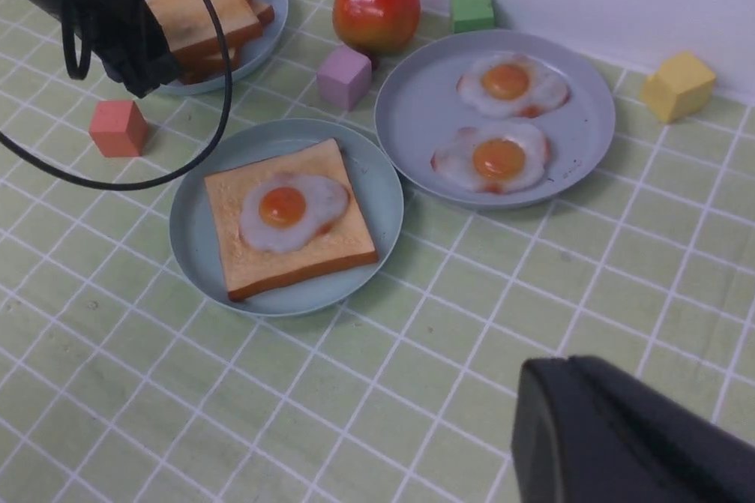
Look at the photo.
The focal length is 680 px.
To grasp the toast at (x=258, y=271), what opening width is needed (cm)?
11.3 centimeters
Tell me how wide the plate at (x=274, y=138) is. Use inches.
7.4 inches
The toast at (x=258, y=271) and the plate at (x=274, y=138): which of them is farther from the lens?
The plate
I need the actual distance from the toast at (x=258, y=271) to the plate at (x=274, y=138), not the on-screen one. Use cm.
14.5 centimeters
